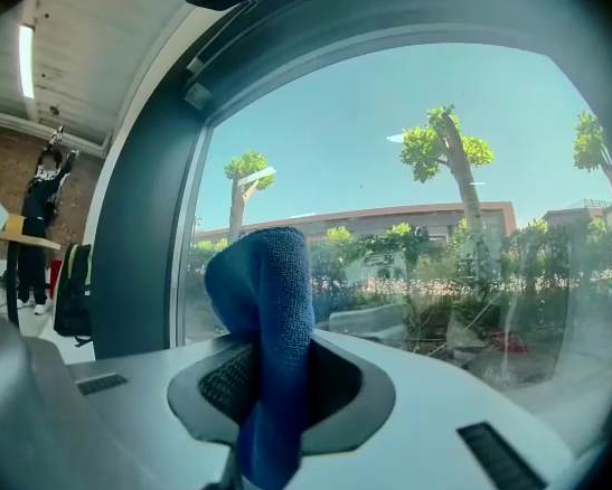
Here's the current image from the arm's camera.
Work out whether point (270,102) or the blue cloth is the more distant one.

Point (270,102)

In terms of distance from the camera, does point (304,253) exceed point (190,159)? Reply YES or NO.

NO

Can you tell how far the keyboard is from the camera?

Not found

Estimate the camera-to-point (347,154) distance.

About 182 millimeters

